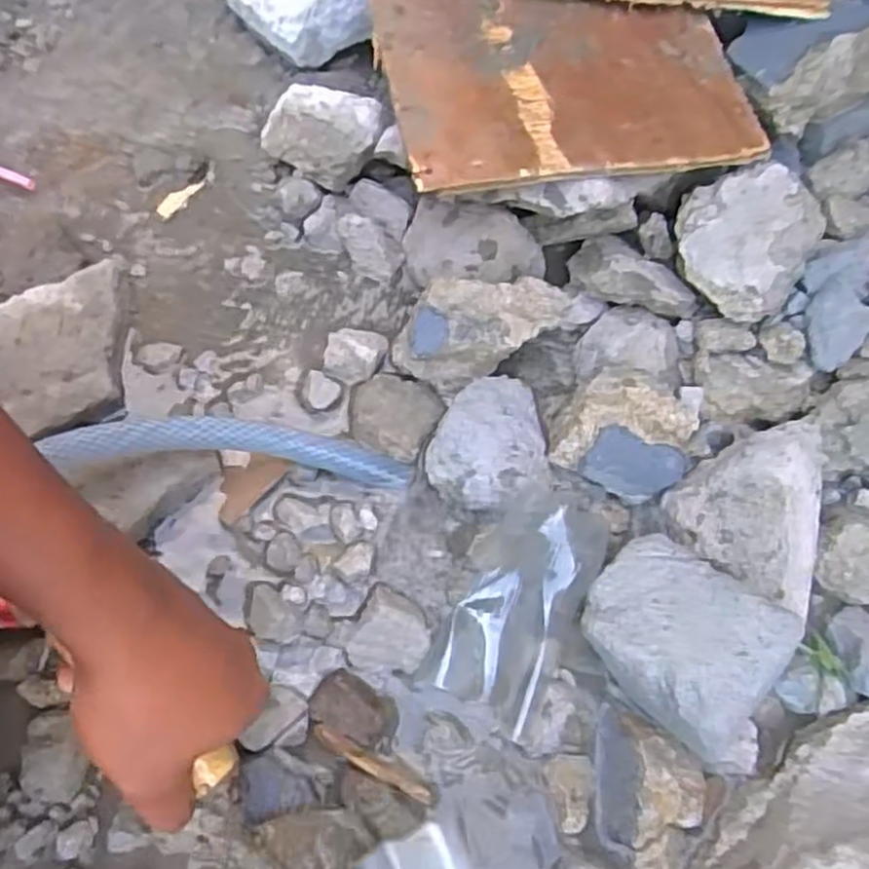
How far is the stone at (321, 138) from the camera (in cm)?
55.5
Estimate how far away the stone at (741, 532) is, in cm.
45.6
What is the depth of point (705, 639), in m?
0.383
